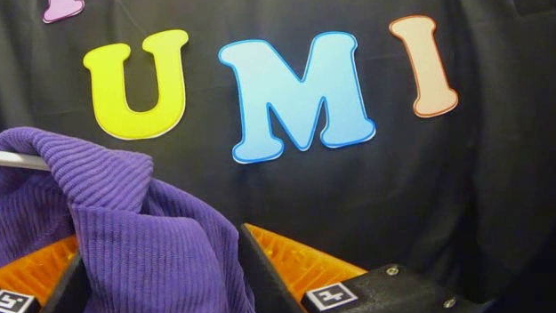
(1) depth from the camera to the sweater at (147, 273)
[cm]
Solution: ~10.8 cm
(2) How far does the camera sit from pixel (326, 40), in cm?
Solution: ~65.6 cm
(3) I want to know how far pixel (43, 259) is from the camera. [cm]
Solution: ~9.0 cm
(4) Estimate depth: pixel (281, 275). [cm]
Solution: ~11.4 cm
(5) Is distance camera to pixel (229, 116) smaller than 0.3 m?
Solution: No
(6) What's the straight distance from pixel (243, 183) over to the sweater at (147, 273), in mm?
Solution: ~571 mm
